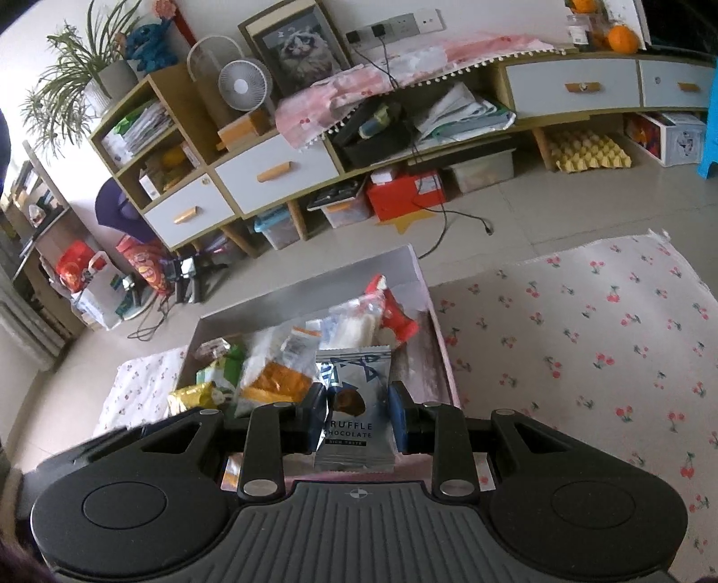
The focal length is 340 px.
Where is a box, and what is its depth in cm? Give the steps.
Position in the image: (404, 195)
Endpoints: (371, 204), (441, 183)
Apparent span = sqrt((441 - 371)^2 + (204 - 183)^2) = 73 px
Physical span: about 22.1 cm
Distance = focal length * physical span / apparent span = 340 * 22.1 / 73 = 102.9 cm
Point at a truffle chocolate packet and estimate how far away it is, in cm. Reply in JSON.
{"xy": [357, 438], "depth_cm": 12.5}
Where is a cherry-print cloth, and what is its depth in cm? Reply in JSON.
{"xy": [597, 341], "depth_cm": 20.8}
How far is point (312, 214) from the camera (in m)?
1.145
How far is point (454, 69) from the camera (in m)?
0.671
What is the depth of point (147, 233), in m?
1.155
